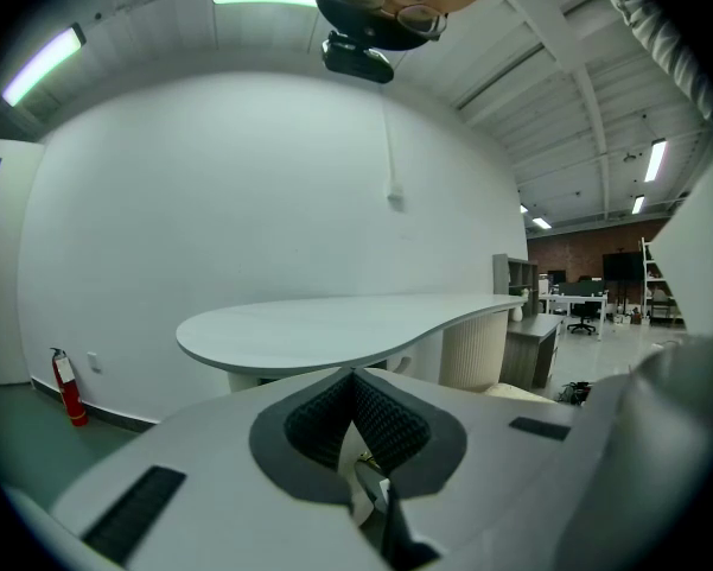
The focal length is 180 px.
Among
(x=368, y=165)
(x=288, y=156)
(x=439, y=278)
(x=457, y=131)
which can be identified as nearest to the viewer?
(x=288, y=156)

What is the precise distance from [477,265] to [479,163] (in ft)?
3.34

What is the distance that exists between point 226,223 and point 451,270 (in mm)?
1262

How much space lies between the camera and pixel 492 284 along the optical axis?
1.29m

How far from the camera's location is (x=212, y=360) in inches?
6.29

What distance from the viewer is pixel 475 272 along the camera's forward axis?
119.3 centimetres

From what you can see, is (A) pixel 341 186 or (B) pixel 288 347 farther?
(A) pixel 341 186

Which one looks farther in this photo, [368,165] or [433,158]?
[433,158]

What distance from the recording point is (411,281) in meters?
0.96

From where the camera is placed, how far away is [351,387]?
0.332 ft

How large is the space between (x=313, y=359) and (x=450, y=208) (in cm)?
128.7

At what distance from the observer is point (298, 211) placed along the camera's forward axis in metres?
0.74

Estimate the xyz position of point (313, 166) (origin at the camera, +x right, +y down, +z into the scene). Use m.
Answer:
(-0.203, -0.575, 0.753)

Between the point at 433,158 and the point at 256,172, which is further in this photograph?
the point at 433,158

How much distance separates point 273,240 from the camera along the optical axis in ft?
2.30

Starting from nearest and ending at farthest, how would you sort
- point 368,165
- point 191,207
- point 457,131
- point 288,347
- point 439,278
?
point 288,347
point 191,207
point 368,165
point 439,278
point 457,131

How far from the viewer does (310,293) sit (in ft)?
2.50

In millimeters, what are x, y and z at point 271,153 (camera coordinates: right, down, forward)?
(-398, -622, 673)

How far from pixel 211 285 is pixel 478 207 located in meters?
1.82

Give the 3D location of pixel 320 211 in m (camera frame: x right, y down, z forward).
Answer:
(-0.162, -0.339, 0.774)

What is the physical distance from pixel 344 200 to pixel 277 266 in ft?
1.47

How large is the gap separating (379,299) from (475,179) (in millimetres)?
1423

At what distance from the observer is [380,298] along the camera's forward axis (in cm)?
73.4
